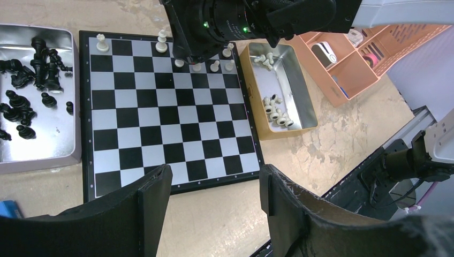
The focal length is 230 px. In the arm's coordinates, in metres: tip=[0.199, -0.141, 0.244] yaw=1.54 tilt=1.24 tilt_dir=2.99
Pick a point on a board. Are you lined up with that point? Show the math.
Board: at (167, 113)
Spot straight below the gripper: (173, 200)
Gap right in the image ≈ -0.022 m
Gap up in the image ≈ 0.135 m
Image right, in the arm's axes = (cos(yaw), sin(yaw)) = (cos(1.54), sin(1.54)) = (0.031, 1.000)
Image up, in the arm's axes = (-sin(yaw), cos(yaw)) = (-1.000, 0.031)
Move = gap right × image right + gap up × image up = -0.022 × (0.031, 1.000) + 0.135 × (-1.000, 0.031) = (-0.136, -0.018) m
New position = tip + move = (0.199, -0.141) + (-0.136, -0.018) = (0.063, -0.159) m
Distance to move = √((-0.136)² + (-0.018)²) = 0.137 m
Lined up (within 0.02 m)? 0.137 ≥ 0.02, so no
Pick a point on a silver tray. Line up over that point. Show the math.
Silver tray: at (51, 151)
Spot straight below the gripper: (173, 200)
Gap right in the image ≈ -0.171 m
Gap up in the image ≈ 0.060 m
Image right, in the arm's axes = (cos(yaw), sin(yaw)) = (cos(1.54), sin(1.54)) = (0.031, 1.000)
Image up, in the arm's axes = (-sin(yaw), cos(yaw)) = (-1.000, 0.031)
Move = gap right × image right + gap up × image up = -0.171 × (0.031, 1.000) + 0.060 × (-1.000, 0.031) = (-0.065, -0.169) m
New position = tip + move = (0.199, -0.141) + (-0.065, -0.169) = (0.134, -0.310) m
Distance to move = √((-0.065)² + (-0.169)²) = 0.181 m
Lined up to begin with (within 0.02 m)? 0.181 ≥ 0.02, so no
